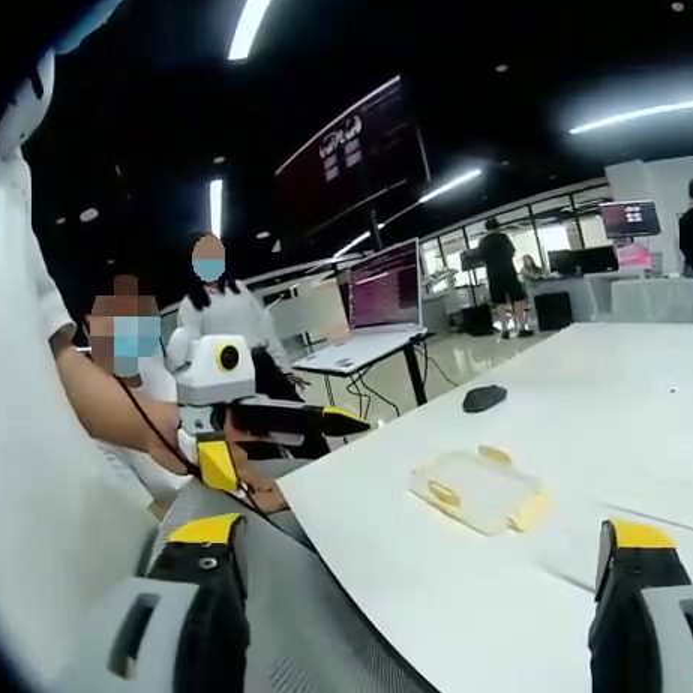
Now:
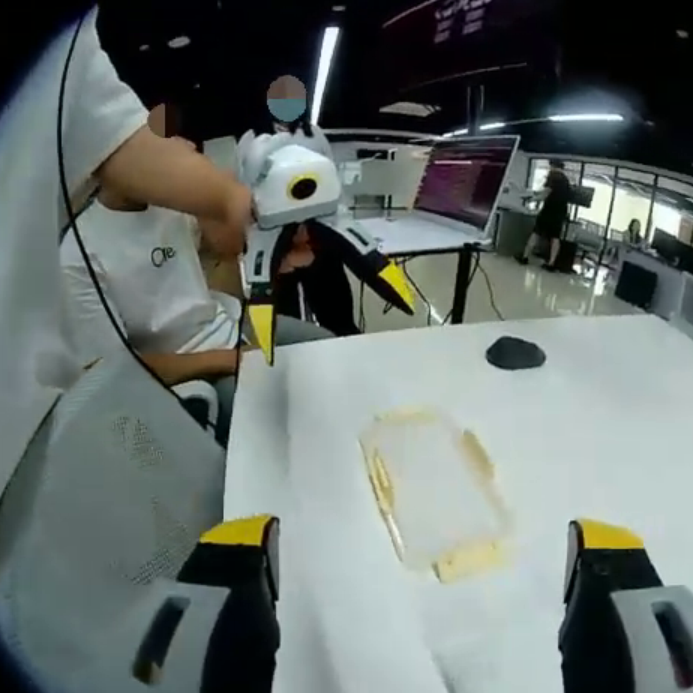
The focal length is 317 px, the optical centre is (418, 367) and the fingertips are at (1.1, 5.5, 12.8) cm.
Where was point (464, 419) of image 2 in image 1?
[474, 446]
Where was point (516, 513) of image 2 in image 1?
[541, 474]
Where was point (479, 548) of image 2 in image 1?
[531, 500]
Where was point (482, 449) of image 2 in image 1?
[497, 450]
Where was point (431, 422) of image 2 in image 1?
[451, 458]
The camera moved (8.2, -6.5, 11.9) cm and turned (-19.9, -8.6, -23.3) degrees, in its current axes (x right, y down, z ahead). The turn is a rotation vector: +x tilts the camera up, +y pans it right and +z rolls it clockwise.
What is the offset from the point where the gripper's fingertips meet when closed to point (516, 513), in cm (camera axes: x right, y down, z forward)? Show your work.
Same point in image 1: (541, 474)
Lens distortion: large, but it mostly cancels out here
With the camera's turn undone = (541, 474) rotated by (19.9, 8.6, 23.3) degrees = (555, 414)
Shift in y = 414 - 513 = -99 px
Pixels from centre = 414 - 367 = 47 px
Depth = (focal length * move down - pixels from centre * move ahead) / shift = (317 * (-6.5) - 47 * 11.9) / (-99) = (-2060.5 - 559.3) / (-99) = -2619.8 / (-99) = 26.5 cm
Right of the camera ≈ 9.2 cm
Down from the camera ≈ 13.7 cm
Offset = (right, down, depth) - fingertips = (9.2, 13.7, 26.5) - (1.1, 5.5, 12.8) = (8.1, 8.2, 13.7) cm
Is that point where the fingertips would close? no
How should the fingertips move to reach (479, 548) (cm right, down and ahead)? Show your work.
Same point in image 1: (531, 500)
Lens distortion: large, but it mostly cancels out here
With the camera's turn undone = (531, 500) rotated by (19.9, 8.6, 23.3) degrees = (533, 429)
Shift in y = 429 - 548 = -119 px
Pixels from centre = 429 - 367 = 62 px
Depth = (focal length * move down - pixels from centre * move ahead) / shift = (317 * (-6.5) - 62 * 11.9) / (-119) = (-2060.5 - 737.8) / (-119) = -2798.3 / (-119) = 23.5 cm
Right of the camera ≈ 5.2 cm
Down from the camera ≈ 15.4 cm
Offset = (right, down, depth) - fingertips = (5.2, 15.4, 23.5) - (1.1, 5.5, 12.8) = (4.1, 9.9, 10.7) cm
Is that point where the fingertips would close? no
